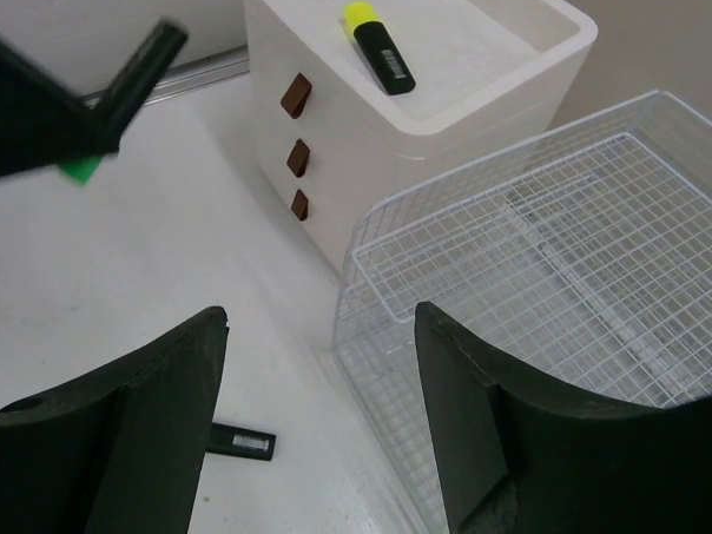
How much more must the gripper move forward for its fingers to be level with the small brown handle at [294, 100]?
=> Roughly 28.3 centimetres.
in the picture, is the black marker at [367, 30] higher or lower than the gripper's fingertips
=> The black marker at [367, 30] is higher in the picture.
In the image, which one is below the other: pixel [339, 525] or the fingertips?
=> In the image, pixel [339, 525] is below the fingertips.
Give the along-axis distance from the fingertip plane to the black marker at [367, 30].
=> 29.8 centimetres ahead.
